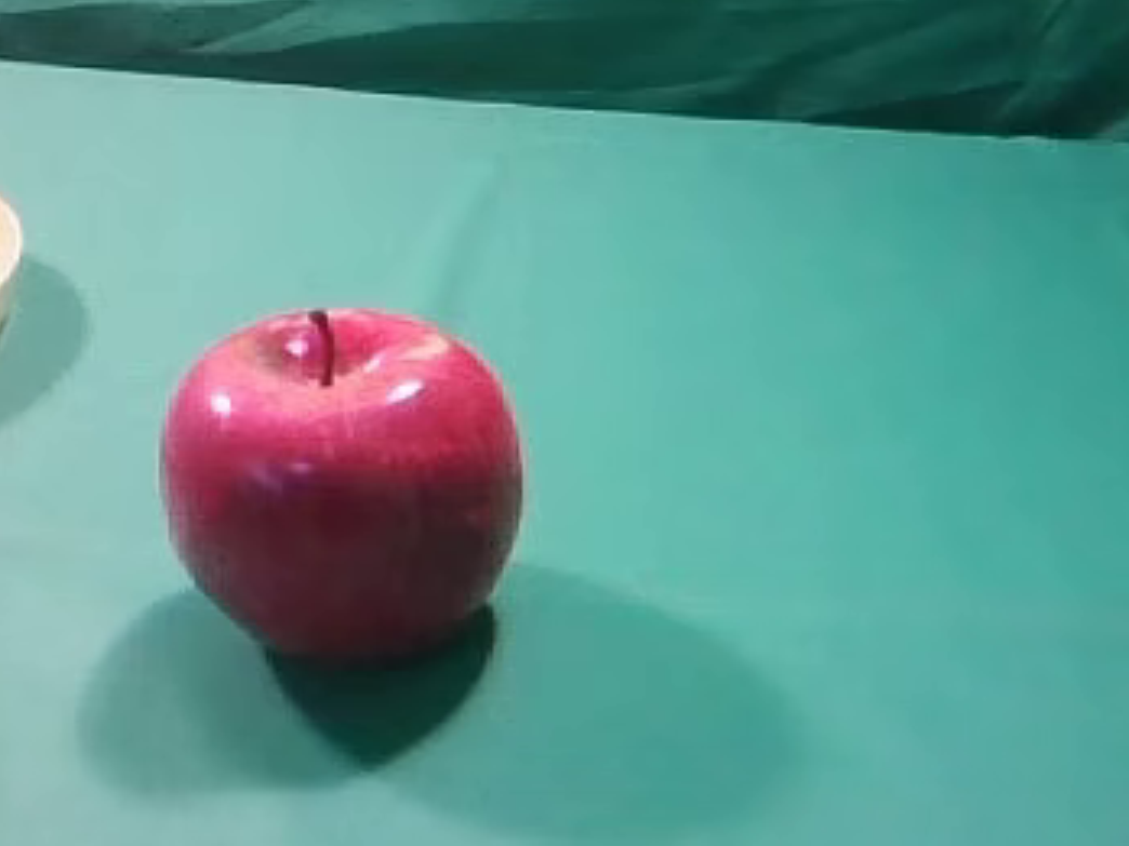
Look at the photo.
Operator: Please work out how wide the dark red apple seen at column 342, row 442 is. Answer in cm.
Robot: 7.6
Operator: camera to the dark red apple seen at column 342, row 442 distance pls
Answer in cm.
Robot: 32.8
